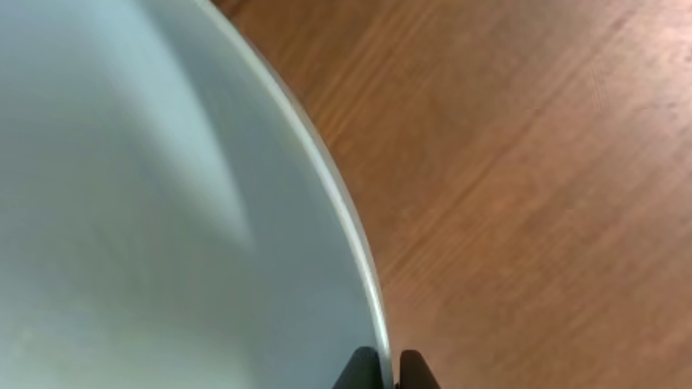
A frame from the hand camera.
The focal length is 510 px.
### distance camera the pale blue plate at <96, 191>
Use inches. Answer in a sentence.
The camera is 4.4 in from the pale blue plate at <96, 191>.

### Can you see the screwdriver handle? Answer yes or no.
No.

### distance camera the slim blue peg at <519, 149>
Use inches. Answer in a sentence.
I don't see the slim blue peg anywhere in the frame.

